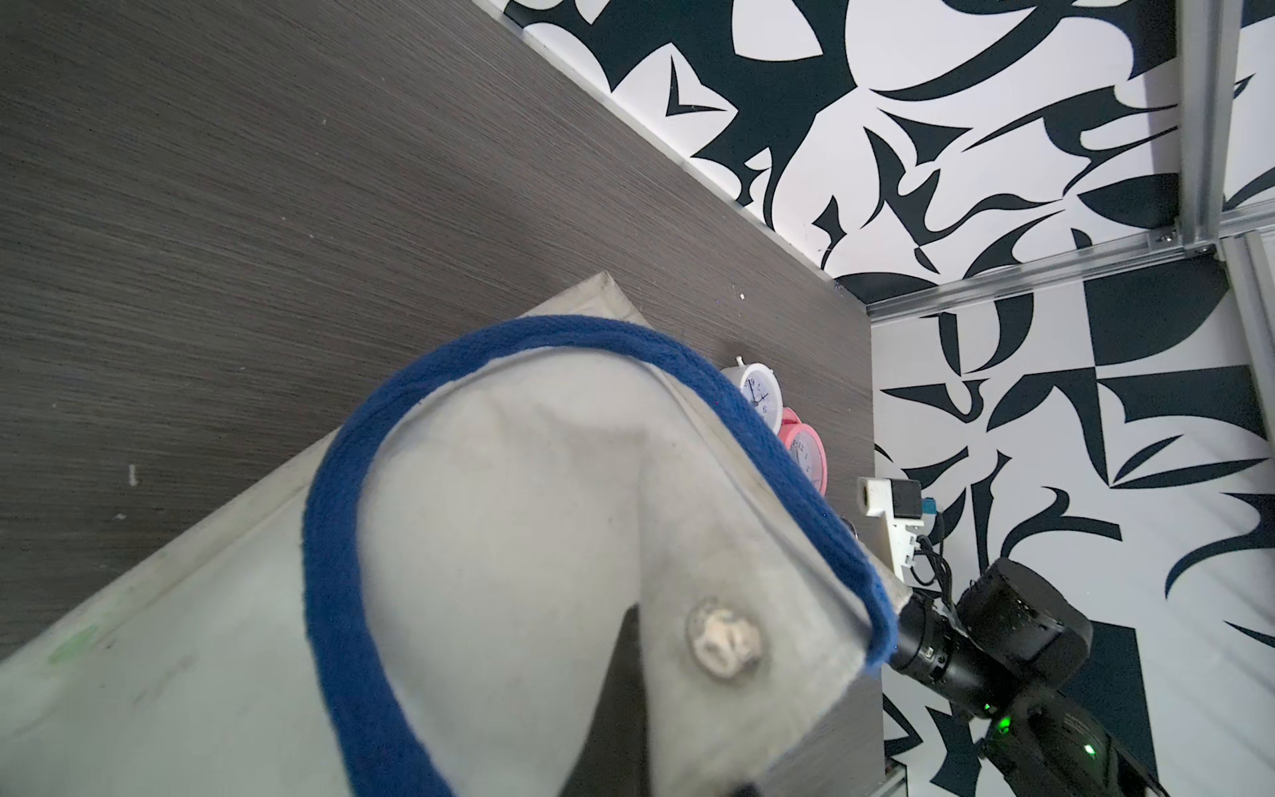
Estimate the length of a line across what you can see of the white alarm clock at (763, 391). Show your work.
Real span ≈ 8.6 cm
Opposite edges: (736, 359), (782, 412)
Span in pixels = √((782 − 736)² + (412 − 359)²) = 70 px
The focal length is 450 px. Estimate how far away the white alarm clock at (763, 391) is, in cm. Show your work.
Depth = focal length × real span ÷ span in pixels = 450 × 8.6 ÷ 70 = 55.3 cm
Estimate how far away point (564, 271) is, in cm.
40.2
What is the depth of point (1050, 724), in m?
0.320
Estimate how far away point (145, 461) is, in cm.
21.9
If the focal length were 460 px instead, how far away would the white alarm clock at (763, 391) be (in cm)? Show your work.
Depth = focal length × real span ÷ span in pixels = 460 × 8.6 ÷ 70 = 56.5 cm
